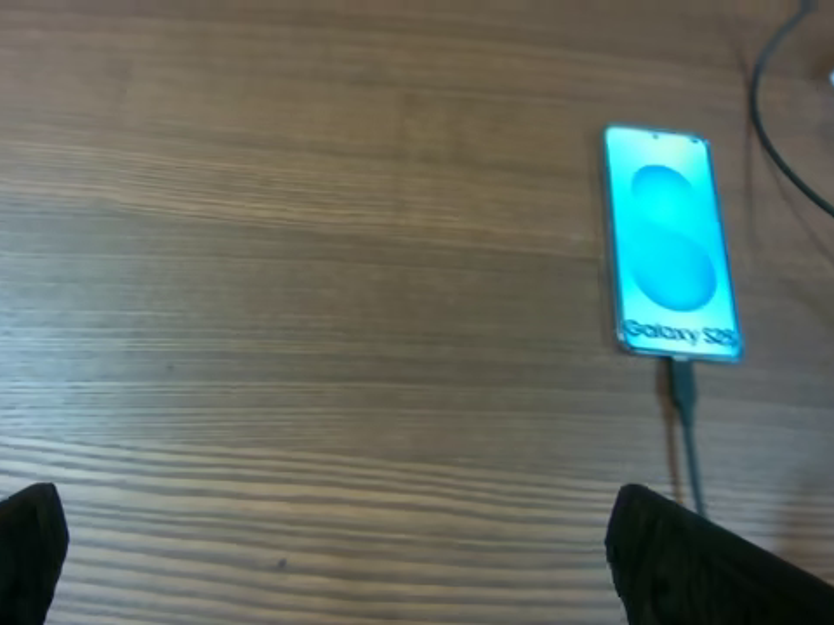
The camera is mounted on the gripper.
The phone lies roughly 11.7 inches from the fingertips.
